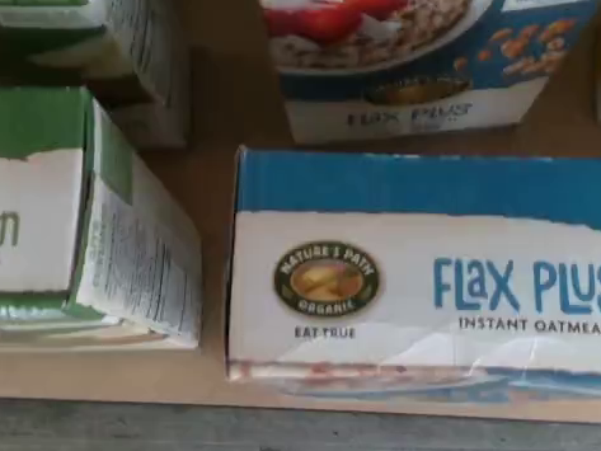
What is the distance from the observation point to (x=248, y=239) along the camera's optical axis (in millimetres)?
214

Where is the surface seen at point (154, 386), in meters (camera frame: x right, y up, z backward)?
(-0.078, -0.086, -0.410)

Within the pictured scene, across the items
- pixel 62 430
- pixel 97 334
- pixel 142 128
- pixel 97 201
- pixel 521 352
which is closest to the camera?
pixel 521 352

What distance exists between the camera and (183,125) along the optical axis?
415 mm

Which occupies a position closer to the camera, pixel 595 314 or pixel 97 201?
pixel 595 314

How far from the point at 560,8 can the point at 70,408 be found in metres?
0.372

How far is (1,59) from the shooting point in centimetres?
31.3

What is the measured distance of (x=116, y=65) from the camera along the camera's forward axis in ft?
1.037

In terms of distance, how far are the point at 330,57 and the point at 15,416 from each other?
0.325 m

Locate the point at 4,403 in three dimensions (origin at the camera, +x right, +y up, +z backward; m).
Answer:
(-0.187, -0.112, -0.491)

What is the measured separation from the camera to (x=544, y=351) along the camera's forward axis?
201 millimetres

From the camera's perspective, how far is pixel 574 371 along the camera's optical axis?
20.1 centimetres

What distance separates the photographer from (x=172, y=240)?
0.334 meters

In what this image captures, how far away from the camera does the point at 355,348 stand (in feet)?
0.671

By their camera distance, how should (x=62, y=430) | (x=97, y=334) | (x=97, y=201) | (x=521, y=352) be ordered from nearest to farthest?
(x=521, y=352) < (x=97, y=201) < (x=97, y=334) < (x=62, y=430)

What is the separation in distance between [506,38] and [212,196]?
0.187m

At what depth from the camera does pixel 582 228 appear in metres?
0.209

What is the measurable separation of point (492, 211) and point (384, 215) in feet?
0.098

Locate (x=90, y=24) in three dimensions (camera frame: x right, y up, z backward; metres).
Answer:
(-0.076, 0.073, -0.282)

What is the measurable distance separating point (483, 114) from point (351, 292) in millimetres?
215

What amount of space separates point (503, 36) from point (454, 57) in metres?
0.022

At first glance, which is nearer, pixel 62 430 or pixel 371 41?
pixel 371 41

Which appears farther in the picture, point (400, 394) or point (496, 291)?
point (400, 394)
